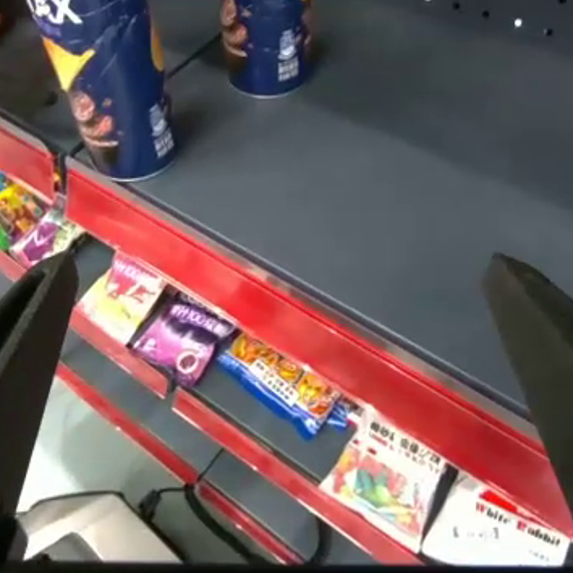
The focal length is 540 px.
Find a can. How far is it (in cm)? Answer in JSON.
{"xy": [101, 39], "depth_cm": 27.5}
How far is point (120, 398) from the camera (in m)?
1.15
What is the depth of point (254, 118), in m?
0.39
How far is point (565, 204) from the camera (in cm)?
32.5
